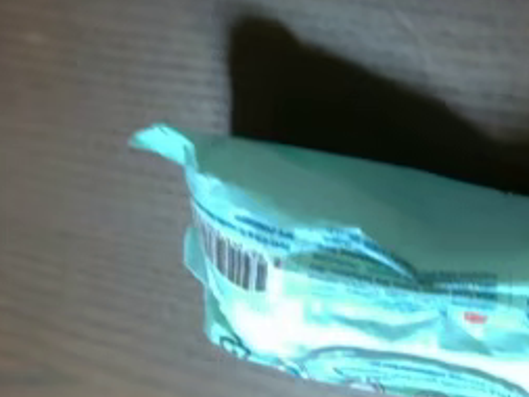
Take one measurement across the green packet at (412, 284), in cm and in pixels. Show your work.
Real size: about 5.7 cm
Endpoints: (389, 393), (435, 177)
Size in pixels = sqrt((435 - 389)^2 + (393 - 177)^2) = 221 px
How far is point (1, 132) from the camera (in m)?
0.198
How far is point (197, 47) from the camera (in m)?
0.170
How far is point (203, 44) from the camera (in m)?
0.170
